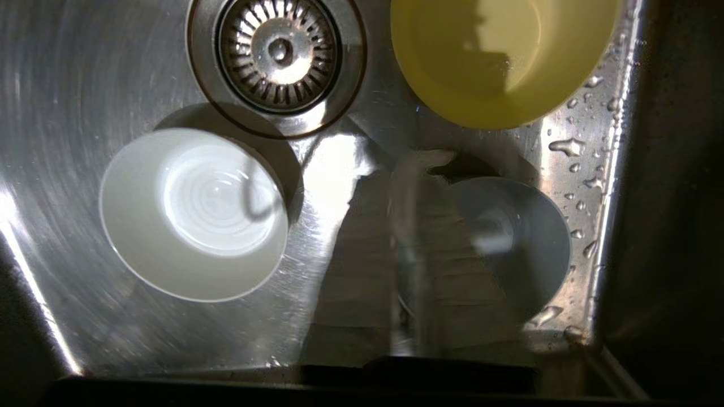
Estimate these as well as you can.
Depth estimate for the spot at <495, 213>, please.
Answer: The distance between the lens and the spot at <495, 213> is 0.289 meters.
